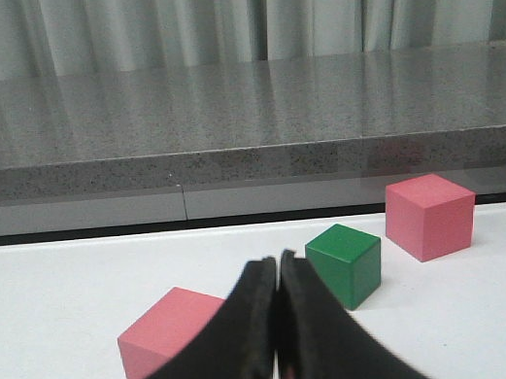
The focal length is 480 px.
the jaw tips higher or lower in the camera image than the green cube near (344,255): lower
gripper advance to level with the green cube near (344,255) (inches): 10
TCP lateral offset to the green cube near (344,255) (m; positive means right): 0.06
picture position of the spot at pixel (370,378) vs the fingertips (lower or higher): lower
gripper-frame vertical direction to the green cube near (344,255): down
